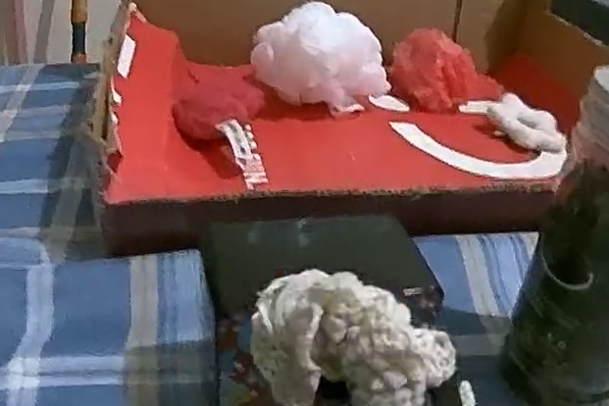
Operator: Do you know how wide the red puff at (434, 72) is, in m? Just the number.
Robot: 0.060
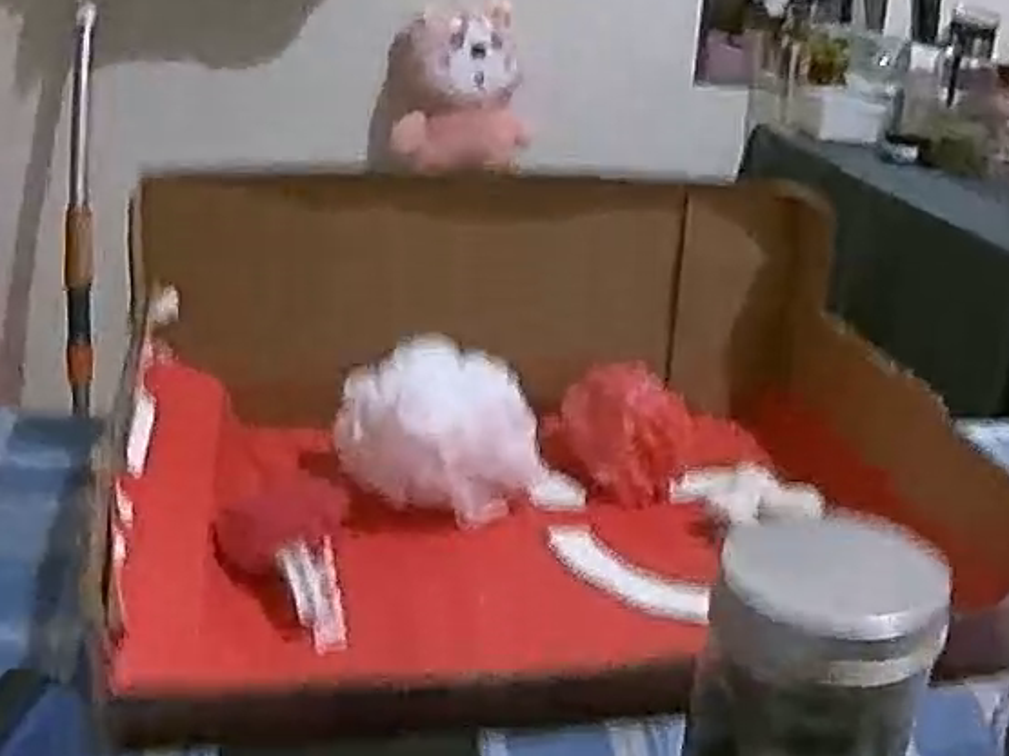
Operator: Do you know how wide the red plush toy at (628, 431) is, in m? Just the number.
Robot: 0.070
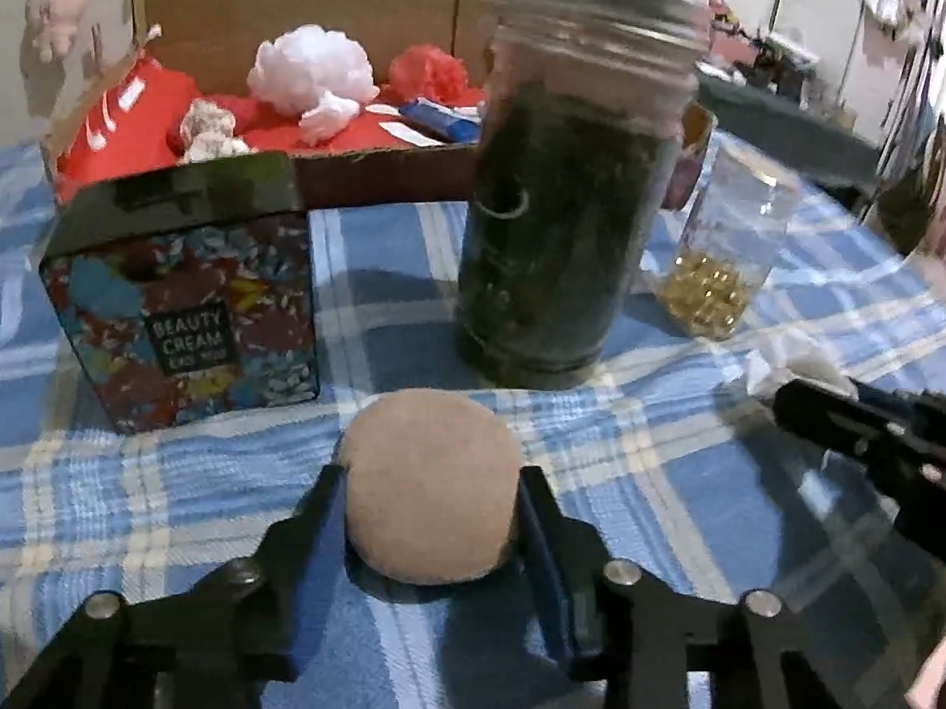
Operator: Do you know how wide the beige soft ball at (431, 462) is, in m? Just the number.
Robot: 0.039
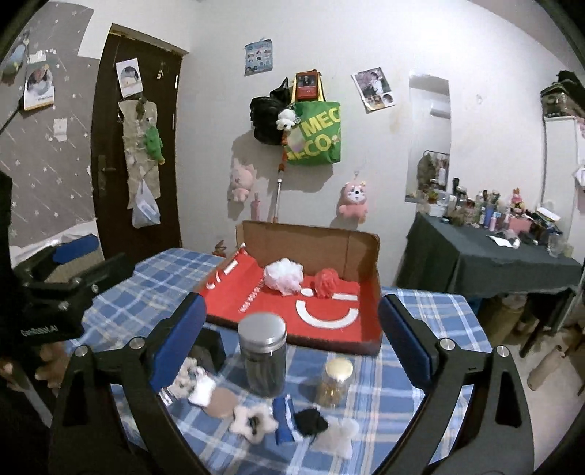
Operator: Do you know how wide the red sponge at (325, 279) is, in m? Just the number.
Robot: 0.054
